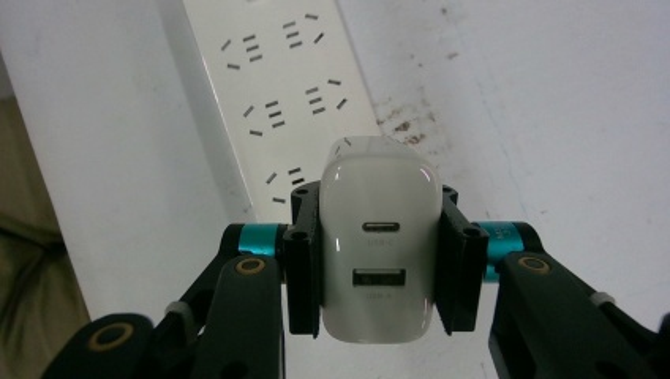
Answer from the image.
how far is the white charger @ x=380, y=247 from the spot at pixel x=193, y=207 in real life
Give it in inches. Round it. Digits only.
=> 7
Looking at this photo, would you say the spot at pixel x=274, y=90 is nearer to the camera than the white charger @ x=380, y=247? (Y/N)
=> N
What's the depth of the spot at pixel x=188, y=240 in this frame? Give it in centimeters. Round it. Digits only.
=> 23
